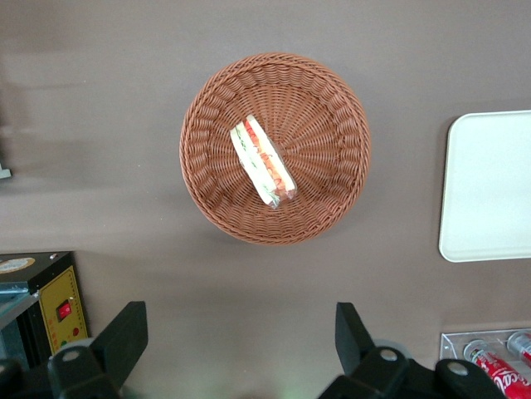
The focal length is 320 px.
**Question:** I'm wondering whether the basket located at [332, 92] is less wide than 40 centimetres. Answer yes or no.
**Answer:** yes

